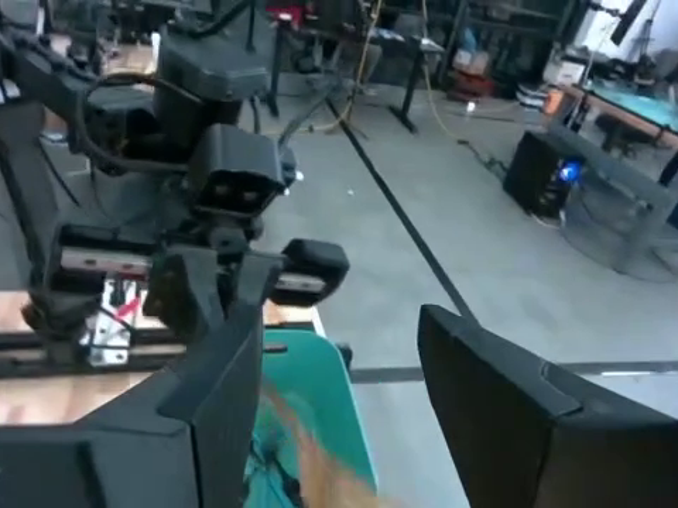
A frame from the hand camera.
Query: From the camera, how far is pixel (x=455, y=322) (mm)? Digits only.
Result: 98
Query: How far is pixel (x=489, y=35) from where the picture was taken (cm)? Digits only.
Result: 541.9
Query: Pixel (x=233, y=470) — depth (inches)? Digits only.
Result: 3.0
